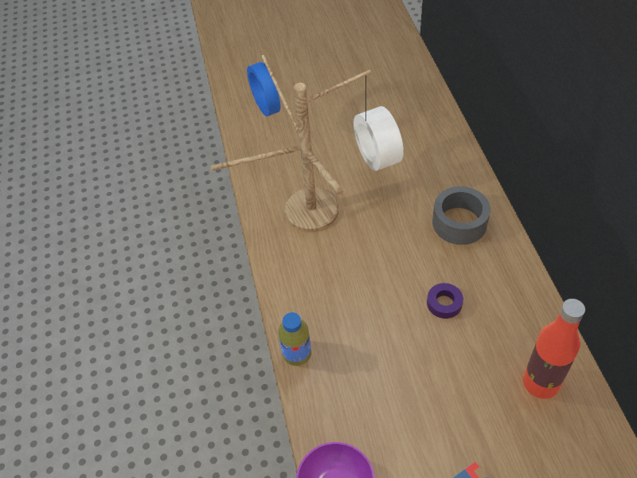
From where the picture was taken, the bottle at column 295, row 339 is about 1.15 m away.
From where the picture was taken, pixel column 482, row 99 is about 2.12 m away.
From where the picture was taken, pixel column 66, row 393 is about 2.08 m away.
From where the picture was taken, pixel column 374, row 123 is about 1.29 m away.
